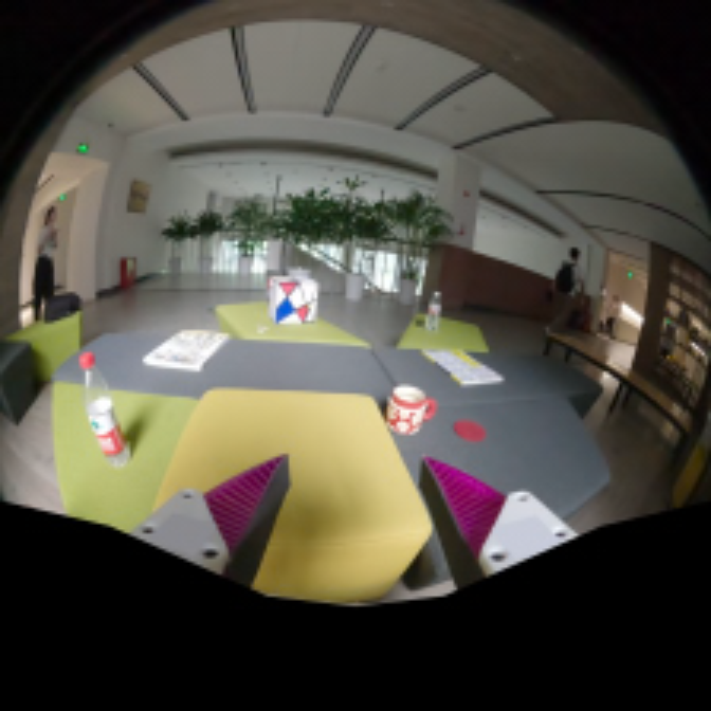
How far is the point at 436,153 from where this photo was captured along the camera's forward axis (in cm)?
413.1

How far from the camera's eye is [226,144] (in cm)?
417.1

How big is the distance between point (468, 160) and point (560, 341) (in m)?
3.725

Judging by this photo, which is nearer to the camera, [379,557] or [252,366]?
[379,557]

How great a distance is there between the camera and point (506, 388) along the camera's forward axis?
3.138 ft

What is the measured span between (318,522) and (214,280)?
223.46 inches

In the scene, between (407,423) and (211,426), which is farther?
(407,423)

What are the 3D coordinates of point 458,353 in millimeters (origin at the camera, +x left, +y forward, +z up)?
(-477, 1234, 4)

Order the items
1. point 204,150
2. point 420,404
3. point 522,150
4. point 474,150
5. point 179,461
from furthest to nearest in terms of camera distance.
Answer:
point 204,150, point 474,150, point 522,150, point 420,404, point 179,461

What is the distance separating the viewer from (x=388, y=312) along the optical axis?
4.011 meters

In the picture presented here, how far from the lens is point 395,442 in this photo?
60.3 centimetres

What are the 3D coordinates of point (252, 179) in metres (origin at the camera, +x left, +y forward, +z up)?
(3.147, 6.748, 5.321)

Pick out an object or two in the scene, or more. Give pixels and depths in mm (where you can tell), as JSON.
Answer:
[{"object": "small red-and-white patterned cup", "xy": [411, 407], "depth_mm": 610}, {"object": "red label", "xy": [112, 442]}, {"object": "bench", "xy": [541, 439], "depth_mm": 645}]

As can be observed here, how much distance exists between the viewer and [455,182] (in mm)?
3958

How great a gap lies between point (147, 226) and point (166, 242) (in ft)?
4.253

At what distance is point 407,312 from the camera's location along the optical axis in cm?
428.2

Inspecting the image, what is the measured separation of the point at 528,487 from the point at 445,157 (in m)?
5.489

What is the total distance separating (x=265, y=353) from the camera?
98.1 cm
